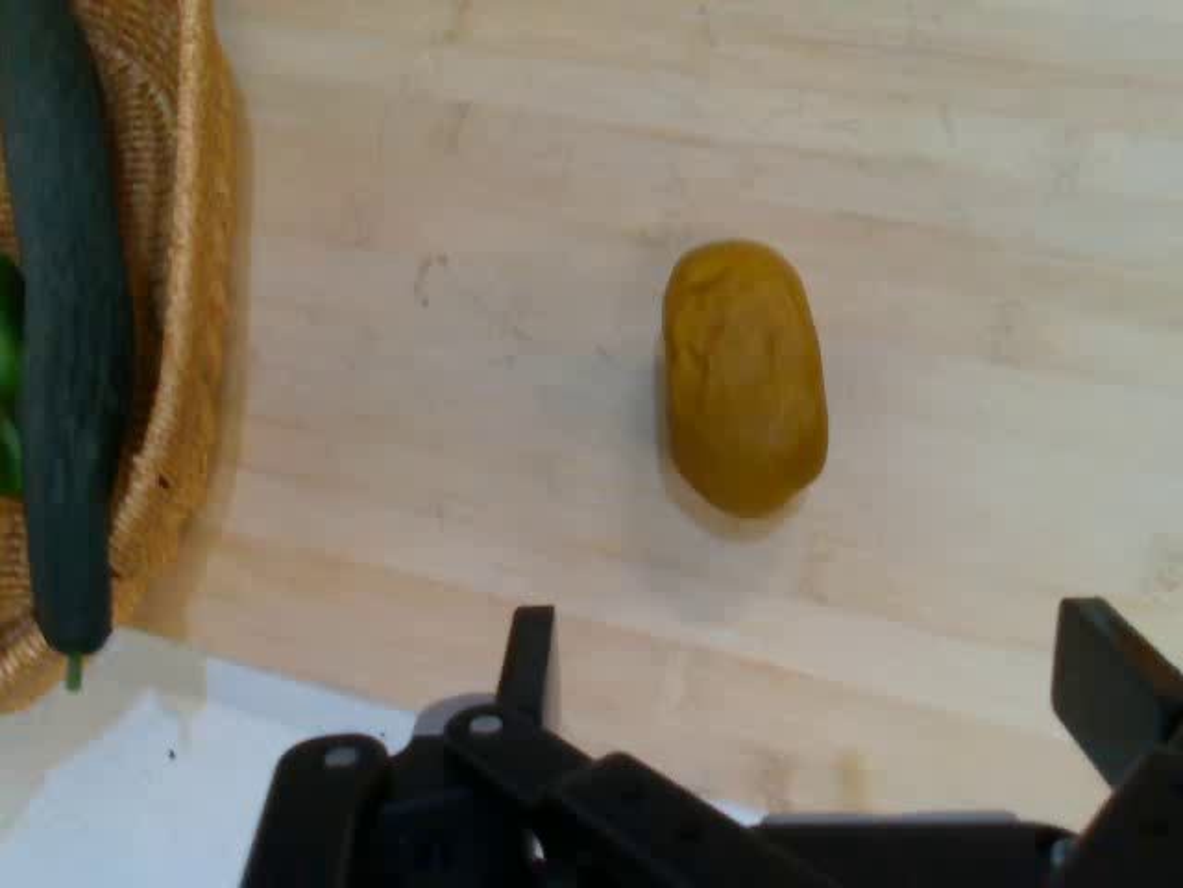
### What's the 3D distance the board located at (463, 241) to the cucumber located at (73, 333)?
15.0 centimetres

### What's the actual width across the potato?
5.1 centimetres

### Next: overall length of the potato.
9.3 centimetres

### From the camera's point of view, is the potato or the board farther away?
The board

